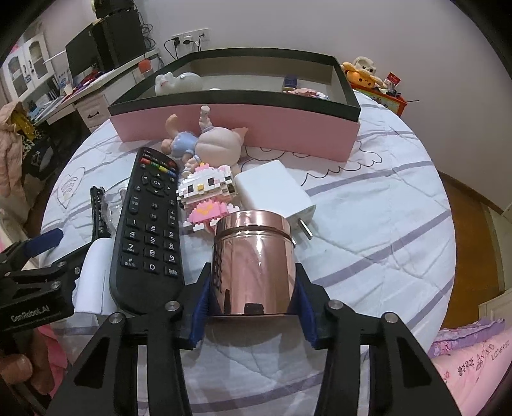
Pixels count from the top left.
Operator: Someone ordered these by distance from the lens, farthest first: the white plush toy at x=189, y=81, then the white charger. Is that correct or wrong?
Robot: Correct
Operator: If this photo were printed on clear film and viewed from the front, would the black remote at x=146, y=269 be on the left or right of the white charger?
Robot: Left
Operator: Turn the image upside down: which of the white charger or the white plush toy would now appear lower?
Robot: The white plush toy
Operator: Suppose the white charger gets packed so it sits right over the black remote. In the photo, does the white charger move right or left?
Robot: Left
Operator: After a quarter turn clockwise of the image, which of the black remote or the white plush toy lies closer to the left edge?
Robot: The black remote
